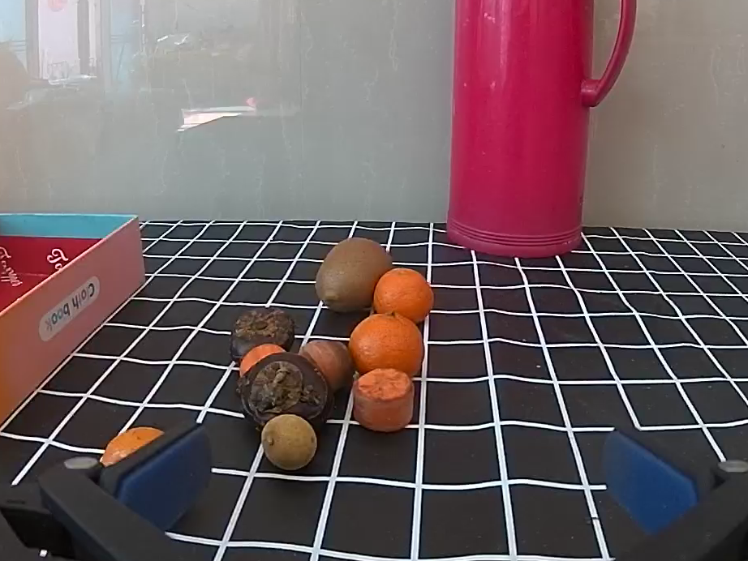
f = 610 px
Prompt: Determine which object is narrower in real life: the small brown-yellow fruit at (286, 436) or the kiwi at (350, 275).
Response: small brown-yellow fruit

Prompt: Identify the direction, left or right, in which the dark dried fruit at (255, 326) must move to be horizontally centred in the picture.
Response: right

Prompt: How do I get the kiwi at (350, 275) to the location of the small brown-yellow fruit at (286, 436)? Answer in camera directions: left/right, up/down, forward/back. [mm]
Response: 14 to the left / 74 down / 151 back

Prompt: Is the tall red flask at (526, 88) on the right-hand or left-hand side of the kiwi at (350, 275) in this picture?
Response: right

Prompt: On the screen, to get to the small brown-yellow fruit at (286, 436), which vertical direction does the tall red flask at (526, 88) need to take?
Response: down

